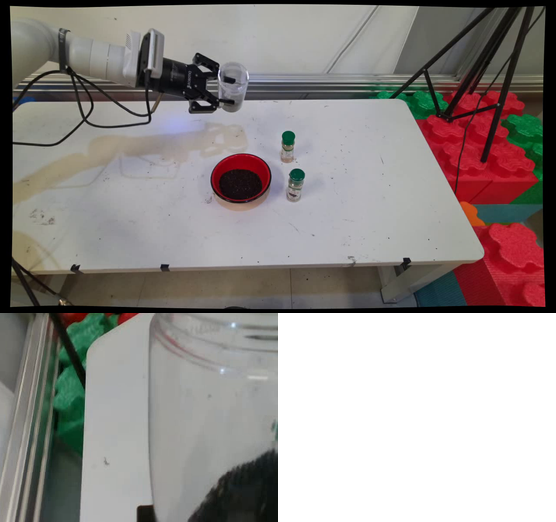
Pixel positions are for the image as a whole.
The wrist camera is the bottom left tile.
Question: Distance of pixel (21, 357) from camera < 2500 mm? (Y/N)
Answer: Y.

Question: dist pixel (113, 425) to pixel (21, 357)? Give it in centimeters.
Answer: 45.0 cm.

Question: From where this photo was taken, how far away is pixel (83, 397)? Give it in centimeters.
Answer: 86.1 cm.

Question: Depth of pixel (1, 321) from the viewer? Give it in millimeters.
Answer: 1026 mm.

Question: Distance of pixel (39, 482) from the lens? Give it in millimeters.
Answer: 764 mm.

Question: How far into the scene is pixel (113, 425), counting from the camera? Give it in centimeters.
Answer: 65.6 cm.

